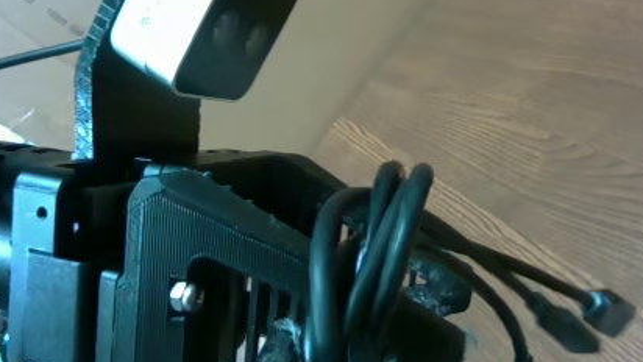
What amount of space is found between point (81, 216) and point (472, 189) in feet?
1.914

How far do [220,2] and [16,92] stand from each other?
0.799 m

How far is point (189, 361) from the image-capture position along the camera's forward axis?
114 millimetres

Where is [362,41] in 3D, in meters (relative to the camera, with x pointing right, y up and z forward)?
(0.082, 0.275, 0.989)

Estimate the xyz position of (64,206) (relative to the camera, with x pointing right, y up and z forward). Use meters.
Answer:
(-0.057, -0.006, 0.114)

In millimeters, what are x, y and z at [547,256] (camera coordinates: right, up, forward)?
(235, -79, 521)

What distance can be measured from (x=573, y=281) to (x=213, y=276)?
463 millimetres

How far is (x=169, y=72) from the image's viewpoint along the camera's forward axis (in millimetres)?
128

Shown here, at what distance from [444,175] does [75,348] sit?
62.7cm

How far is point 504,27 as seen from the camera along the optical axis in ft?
2.562

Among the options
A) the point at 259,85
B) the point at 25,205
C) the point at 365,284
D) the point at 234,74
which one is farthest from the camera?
the point at 259,85

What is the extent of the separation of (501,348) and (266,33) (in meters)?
0.455

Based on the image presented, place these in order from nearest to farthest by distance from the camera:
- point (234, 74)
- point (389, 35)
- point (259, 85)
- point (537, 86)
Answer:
point (234, 74)
point (537, 86)
point (259, 85)
point (389, 35)

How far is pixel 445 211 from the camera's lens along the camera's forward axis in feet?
2.164

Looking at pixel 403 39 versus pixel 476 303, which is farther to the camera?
pixel 403 39

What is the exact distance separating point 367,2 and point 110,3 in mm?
893

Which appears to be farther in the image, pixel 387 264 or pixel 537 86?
pixel 537 86

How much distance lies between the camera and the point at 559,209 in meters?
0.539

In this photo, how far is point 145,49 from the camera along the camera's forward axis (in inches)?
5.14

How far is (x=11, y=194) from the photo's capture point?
15.0 cm

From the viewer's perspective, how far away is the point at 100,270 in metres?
0.119

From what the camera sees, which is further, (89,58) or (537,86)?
(537,86)

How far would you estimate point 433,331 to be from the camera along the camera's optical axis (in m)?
0.114
